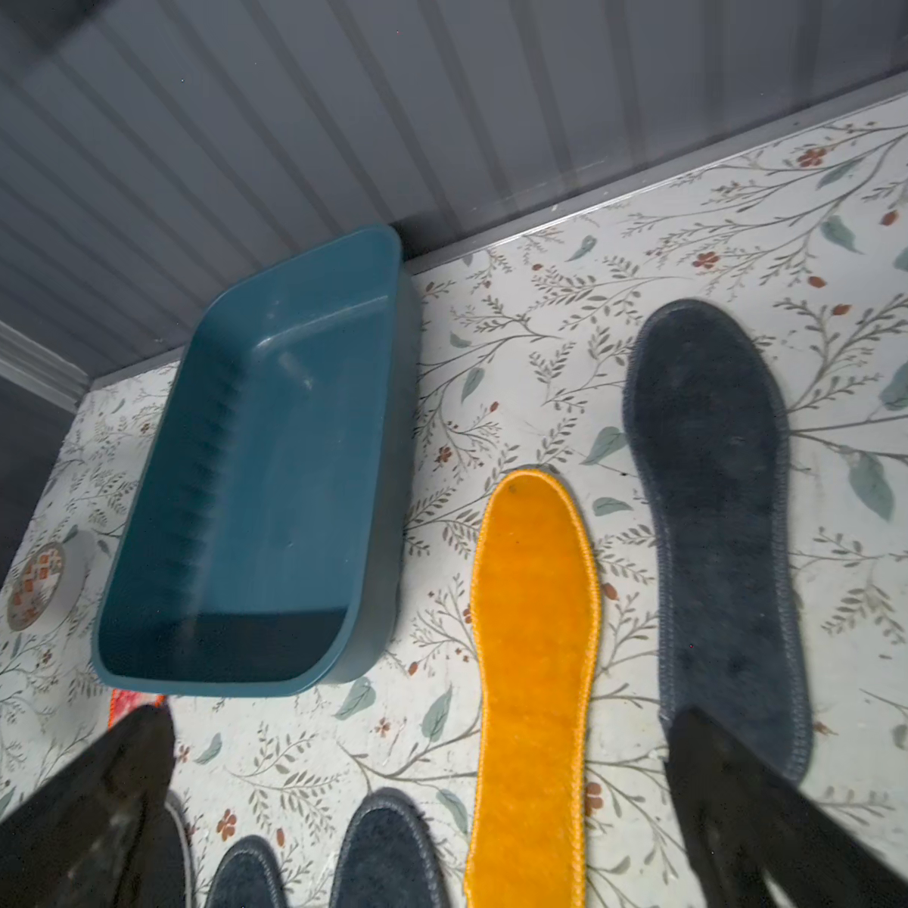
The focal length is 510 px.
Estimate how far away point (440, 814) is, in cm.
28.6
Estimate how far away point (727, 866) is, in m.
0.080
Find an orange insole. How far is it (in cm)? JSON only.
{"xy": [533, 581], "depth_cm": 30.8}
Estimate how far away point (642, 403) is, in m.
0.324
